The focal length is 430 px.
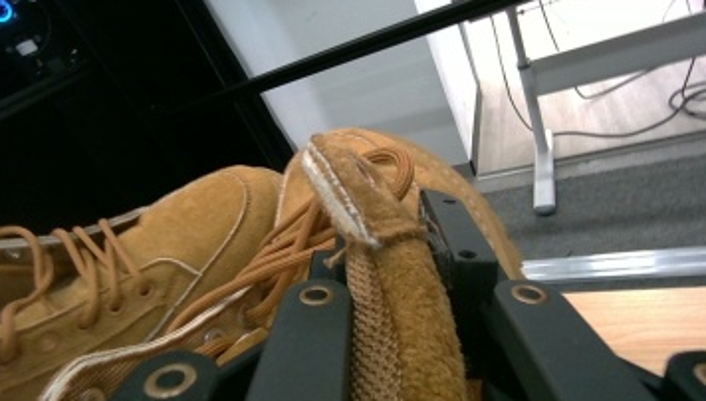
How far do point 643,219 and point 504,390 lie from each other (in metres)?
1.46

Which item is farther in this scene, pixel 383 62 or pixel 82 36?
pixel 383 62

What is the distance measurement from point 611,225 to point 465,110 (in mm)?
781

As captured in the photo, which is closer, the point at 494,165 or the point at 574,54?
the point at 574,54

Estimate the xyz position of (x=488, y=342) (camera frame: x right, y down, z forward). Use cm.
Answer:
(2.3, 2.4, 7.4)

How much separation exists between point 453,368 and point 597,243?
1.40 meters

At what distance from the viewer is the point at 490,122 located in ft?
6.83

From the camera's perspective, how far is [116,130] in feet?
4.29

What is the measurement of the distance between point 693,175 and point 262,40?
5.020 feet

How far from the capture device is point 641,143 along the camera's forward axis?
1529 millimetres

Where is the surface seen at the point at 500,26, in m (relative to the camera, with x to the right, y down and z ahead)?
(0.713, -0.837, 2.058)

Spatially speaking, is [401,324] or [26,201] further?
[26,201]

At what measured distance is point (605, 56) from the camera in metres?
1.45

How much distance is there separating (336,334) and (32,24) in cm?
144.2

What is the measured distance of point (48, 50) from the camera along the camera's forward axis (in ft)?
3.85

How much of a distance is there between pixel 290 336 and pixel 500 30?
7.526 feet

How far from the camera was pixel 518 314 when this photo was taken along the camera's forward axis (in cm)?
6.6

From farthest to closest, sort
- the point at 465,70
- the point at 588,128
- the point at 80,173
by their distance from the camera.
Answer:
the point at 465,70
the point at 588,128
the point at 80,173

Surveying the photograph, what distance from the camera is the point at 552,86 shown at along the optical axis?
1.55m

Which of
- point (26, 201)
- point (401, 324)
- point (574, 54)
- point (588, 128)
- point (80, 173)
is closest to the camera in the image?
point (401, 324)

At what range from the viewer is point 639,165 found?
1444mm

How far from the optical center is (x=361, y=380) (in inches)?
2.57

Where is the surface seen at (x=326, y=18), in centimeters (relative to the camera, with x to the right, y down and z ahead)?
(-9.3, -64.2, 152.1)
